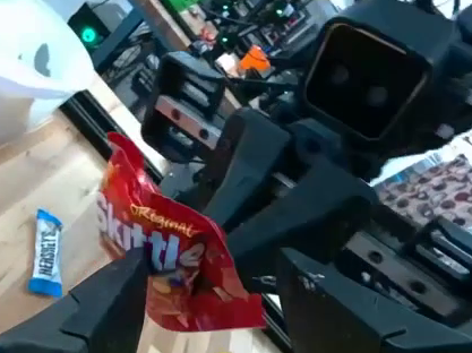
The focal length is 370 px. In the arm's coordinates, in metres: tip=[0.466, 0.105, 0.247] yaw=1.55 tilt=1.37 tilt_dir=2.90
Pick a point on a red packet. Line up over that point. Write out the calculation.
Red packet: pixel (198, 298)
Going straight down, the gripper lands at: (216, 267)
Error right in the image ≈ 0.005 m (measured parallel to the ground, though from here the point appears left of the landing spot)
Error up in the image ≈ -0.002 m
Image right, in the arm's axes = (cos(yaw), sin(yaw)) = (cos(1.55), sin(1.55)) = (0.021, 1.000)
Image up, in the arm's axes = (-sin(yaw), cos(yaw)) = (-1.000, 0.021)
Move = error right * image right + error up * image up = 0.005 * (0.021, 1.000) + (-0.002) * (-1.000, 0.021) = (0.002, 0.005) m
Target = tip + move = (0.466, 0.105) + (0.002, 0.005) = (0.468, 0.110) m
Length of the move = sqrt(0.002^2 + 0.005^2) = 0.005 m
Lined up before the move (within 0.02 m)? 0.005 < 0.02, so yes
